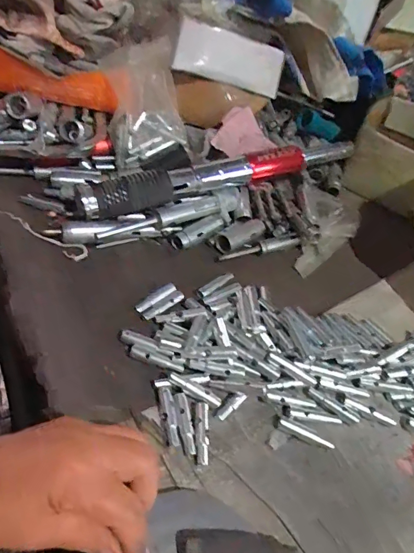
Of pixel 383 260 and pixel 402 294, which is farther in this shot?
pixel 383 260

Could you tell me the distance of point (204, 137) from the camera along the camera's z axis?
54.8cm

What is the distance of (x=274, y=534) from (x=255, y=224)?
1.098 ft

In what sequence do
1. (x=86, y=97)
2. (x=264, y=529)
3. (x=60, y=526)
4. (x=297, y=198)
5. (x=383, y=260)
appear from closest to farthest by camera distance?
(x=60, y=526) < (x=264, y=529) < (x=86, y=97) < (x=297, y=198) < (x=383, y=260)

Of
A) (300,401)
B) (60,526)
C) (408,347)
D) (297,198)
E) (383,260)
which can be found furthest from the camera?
(383,260)

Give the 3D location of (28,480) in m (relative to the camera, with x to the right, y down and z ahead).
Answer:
(-0.108, 0.123, 0.254)

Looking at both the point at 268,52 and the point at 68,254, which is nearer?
the point at 68,254

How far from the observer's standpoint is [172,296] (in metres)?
0.441

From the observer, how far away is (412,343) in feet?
1.477

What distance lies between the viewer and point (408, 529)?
346 mm

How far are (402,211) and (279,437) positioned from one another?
0.412 meters

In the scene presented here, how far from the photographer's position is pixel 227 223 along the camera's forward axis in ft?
1.745

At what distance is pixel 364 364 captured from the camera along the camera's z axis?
1.404ft

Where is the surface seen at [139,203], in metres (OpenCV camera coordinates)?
(-0.076, -0.082, 0.476)

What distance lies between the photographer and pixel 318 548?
32.0cm

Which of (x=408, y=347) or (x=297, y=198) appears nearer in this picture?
(x=408, y=347)

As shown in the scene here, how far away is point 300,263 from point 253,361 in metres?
0.172

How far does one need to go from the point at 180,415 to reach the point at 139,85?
395mm

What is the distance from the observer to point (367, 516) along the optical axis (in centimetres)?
34.6

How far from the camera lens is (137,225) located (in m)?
0.478

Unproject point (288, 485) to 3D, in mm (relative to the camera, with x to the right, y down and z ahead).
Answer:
(68, 174, 349)

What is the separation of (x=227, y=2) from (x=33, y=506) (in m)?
0.610

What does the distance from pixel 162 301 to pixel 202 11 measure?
1.258ft
